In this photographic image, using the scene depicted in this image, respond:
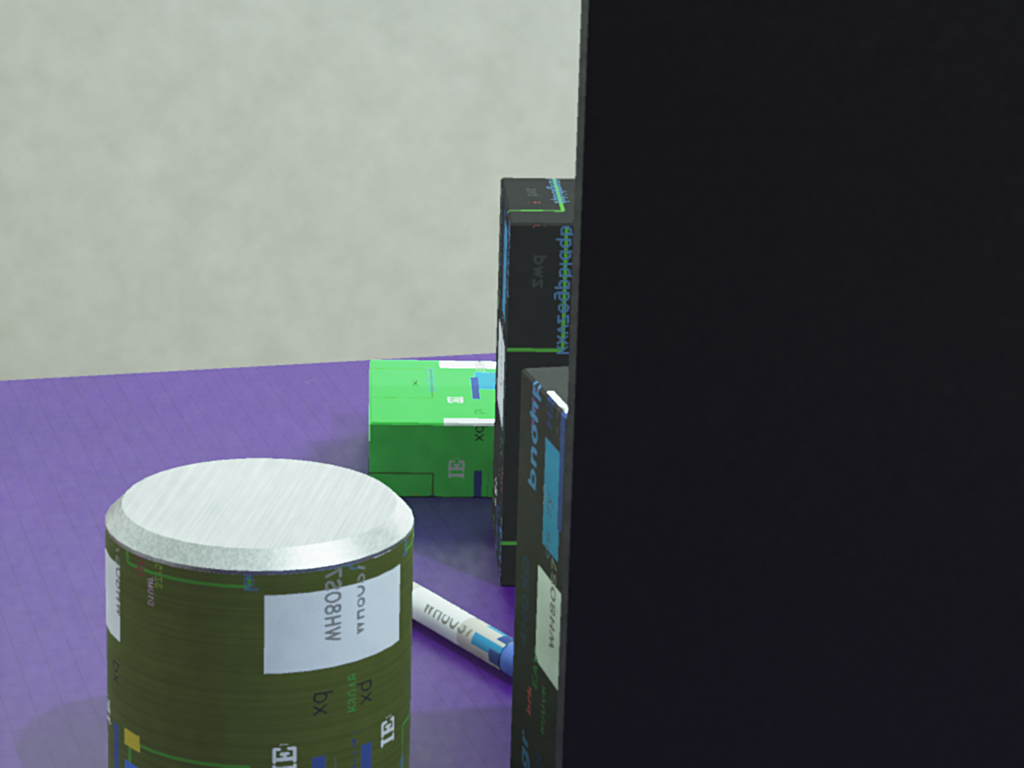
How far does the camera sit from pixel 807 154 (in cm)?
46.9

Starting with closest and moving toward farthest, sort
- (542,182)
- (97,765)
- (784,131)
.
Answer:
(784,131) → (97,765) → (542,182)

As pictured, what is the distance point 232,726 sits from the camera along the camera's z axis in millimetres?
681

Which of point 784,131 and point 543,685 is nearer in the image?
point 784,131

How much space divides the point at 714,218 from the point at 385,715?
260mm

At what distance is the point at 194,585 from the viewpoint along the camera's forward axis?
26.48 inches

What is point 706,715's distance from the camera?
1.626 ft

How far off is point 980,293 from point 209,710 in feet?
0.870

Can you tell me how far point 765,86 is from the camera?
46.5 centimetres

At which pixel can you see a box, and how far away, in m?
(432,427), 1.039 m

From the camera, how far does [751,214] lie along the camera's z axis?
471mm

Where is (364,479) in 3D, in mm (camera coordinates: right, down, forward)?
(-36, 24, 722)

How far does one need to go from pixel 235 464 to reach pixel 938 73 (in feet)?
0.997

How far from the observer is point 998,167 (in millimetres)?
473

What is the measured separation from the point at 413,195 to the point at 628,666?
367.9cm

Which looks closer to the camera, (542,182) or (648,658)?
(648,658)

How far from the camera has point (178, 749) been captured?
2.251 feet

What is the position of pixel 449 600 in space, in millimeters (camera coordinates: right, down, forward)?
(-20, 70, 950)
